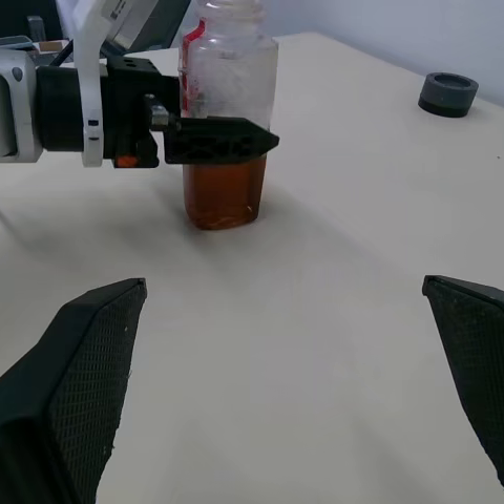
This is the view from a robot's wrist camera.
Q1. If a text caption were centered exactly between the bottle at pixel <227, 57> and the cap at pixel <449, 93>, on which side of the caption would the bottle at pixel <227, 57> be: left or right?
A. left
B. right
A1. A. left

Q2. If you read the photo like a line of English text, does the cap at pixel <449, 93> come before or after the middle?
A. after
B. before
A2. A. after

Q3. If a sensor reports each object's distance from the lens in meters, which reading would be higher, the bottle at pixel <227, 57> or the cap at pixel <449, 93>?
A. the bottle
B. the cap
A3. B. the cap

